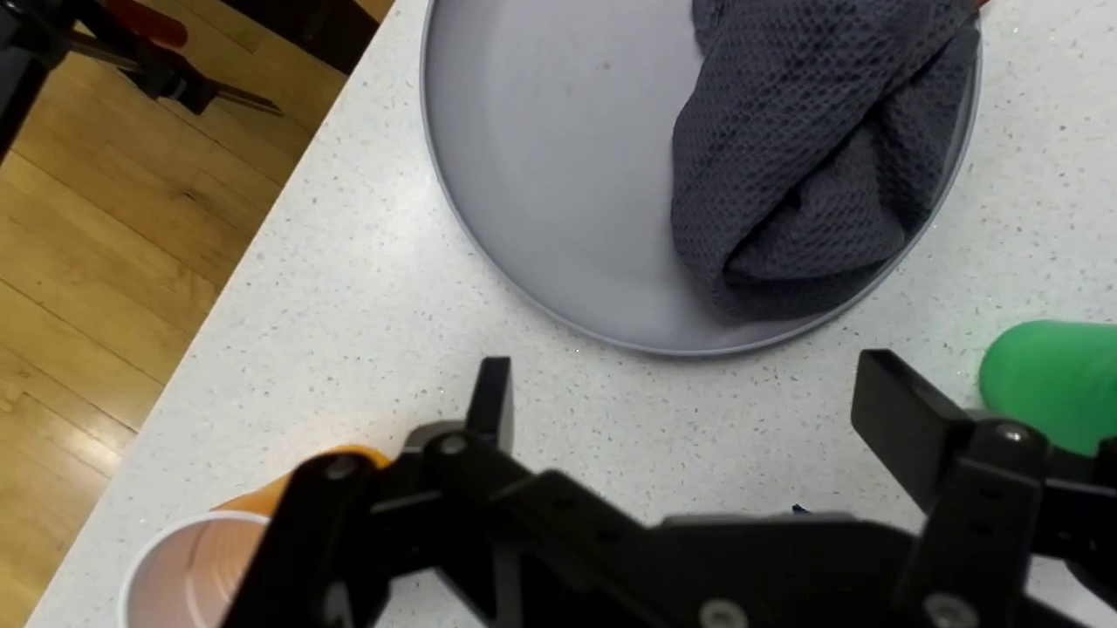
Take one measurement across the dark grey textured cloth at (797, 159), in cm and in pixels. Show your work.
Real span: about 11.7 cm
Opposite edges: (673, 159), (945, 159)
Span in pixels = 945 - 673 = 272 px
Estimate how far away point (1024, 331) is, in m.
0.32
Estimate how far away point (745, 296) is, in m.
0.30
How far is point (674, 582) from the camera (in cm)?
7.4
